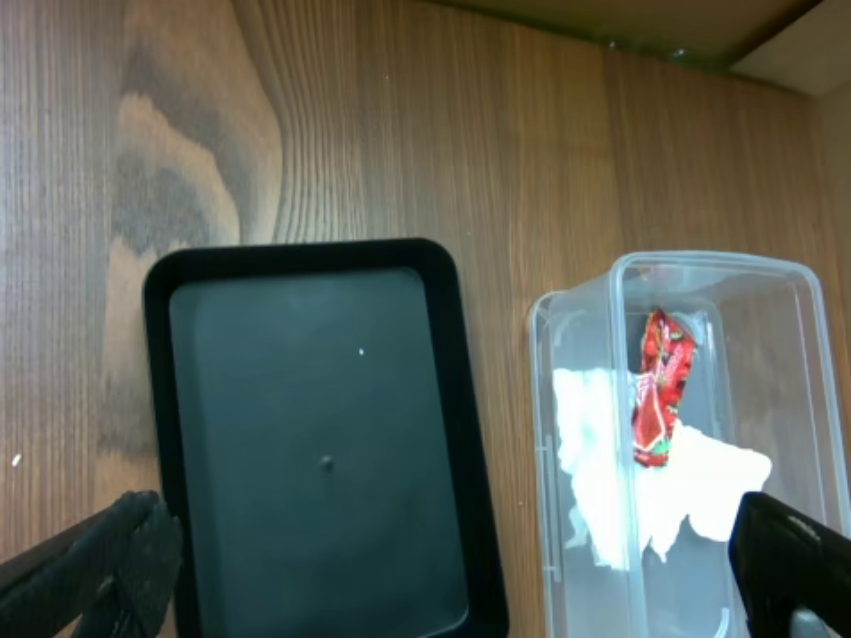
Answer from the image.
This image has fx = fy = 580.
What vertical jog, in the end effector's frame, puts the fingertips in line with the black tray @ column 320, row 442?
down by 16.4 centimeters
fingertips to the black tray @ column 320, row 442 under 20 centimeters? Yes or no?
no
